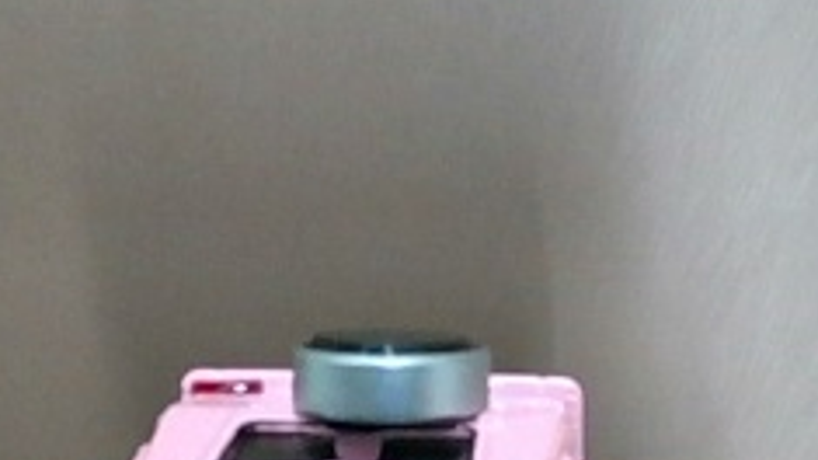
Relative to the camera, the round silver disc seen at [381, 378] sits at a depth of 0.133 metres.
The overall length of the round silver disc seen at [381, 378] works out to 0.019 metres.
